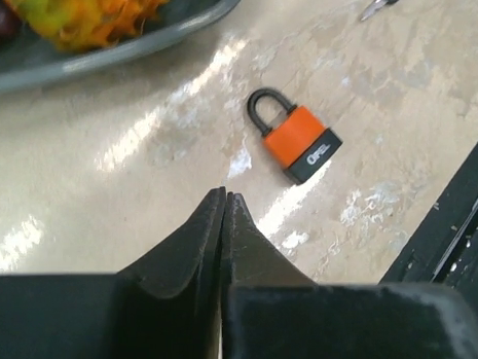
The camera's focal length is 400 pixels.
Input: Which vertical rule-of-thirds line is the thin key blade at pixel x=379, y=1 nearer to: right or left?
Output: right
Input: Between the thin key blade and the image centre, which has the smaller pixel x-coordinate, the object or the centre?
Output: the centre
